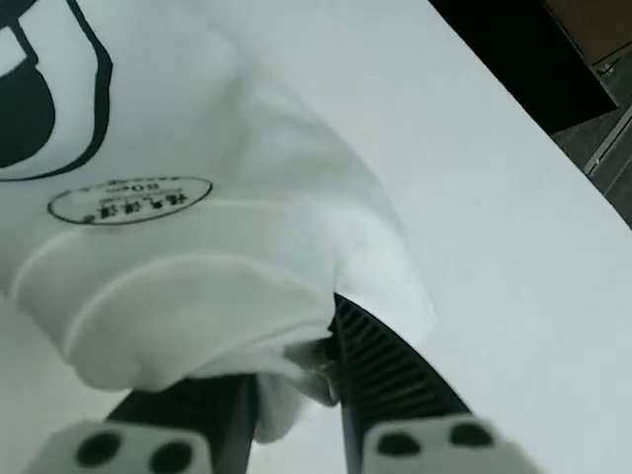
Input: Which of the two, pixel (616,373) or pixel (33,355), is further from the camera?
Output: pixel (616,373)
Input: distance from camera to pixel (446,449)? No need to be exact.
Output: 74mm
Input: How far is pixel (469,259) from me, looking through this camera? No need to be exact.
Output: 359mm
Input: Depth of pixel (483,238) from the viewer? No need to be exact.
Output: 364mm
